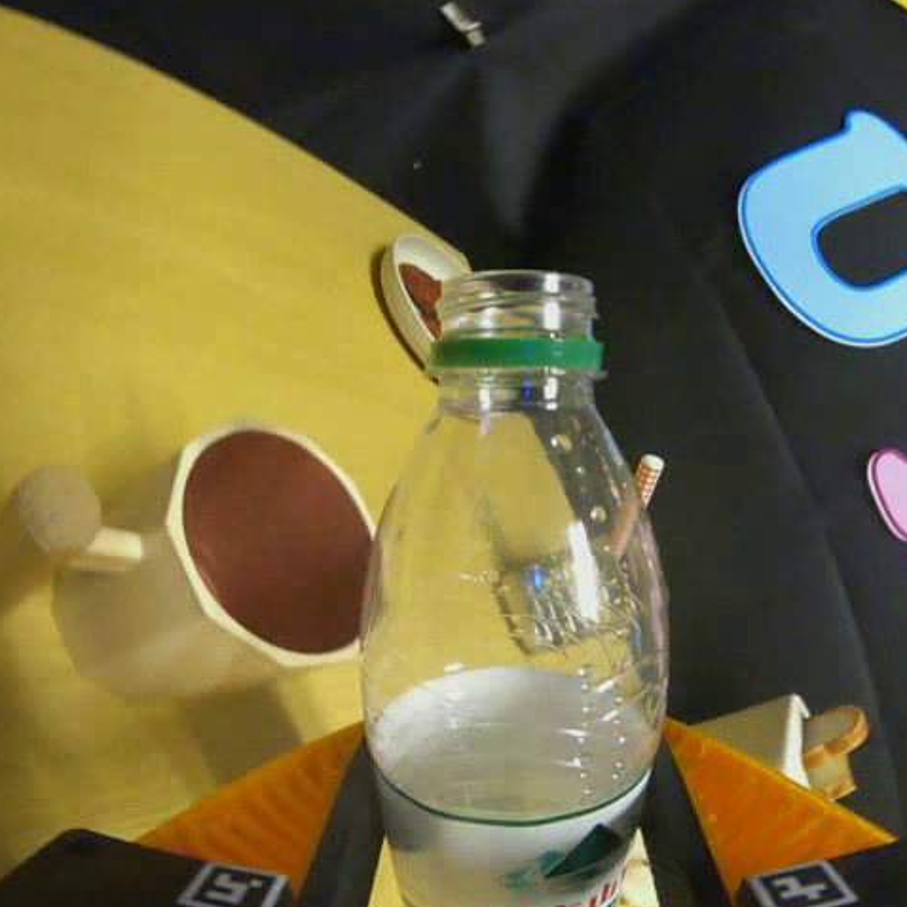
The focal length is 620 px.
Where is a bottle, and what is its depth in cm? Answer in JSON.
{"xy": [517, 589], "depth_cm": 9.9}
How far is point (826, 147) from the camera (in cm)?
61.3
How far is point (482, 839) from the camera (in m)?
0.10
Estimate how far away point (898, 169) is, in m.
0.57
